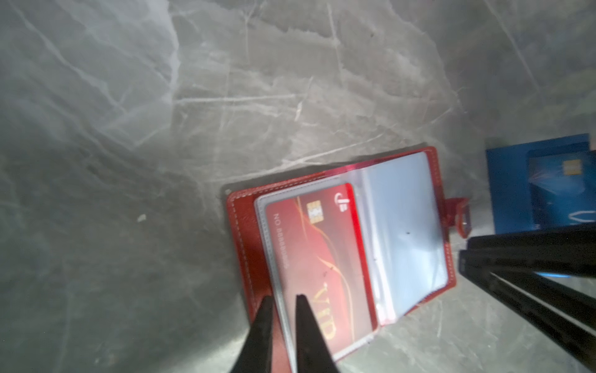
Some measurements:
How far apart are the jaw tips and the card holder seen at (245, 232)?
(A) 38 millimetres
(B) 78 millimetres
(C) 111 millimetres
(D) 55 millimetres
(A) 38 millimetres
Which way should the end effector shift to line up with the red card seen at (316, 258), left or right?
(A) left
(B) right
(B) right
Which way should you move, and how far in each direction, so you point directly at the blue tray seen at (506, 193)?
(A) left 197 millimetres, up 1 millimetre
(B) right 197 millimetres, up 1 millimetre
(B) right 197 millimetres, up 1 millimetre
How far off is the red card seen at (316, 258) from whoever took this picture?
(A) 117 millimetres
(B) 58 millimetres
(C) 29 millimetres
(A) 117 millimetres
Forward gap along the gripper's axis between gripper tips and the blue tray seen at (506, 193)?
(A) 55 millimetres
(B) 325 millimetres
(C) 179 millimetres
(D) 99 millimetres
(D) 99 millimetres
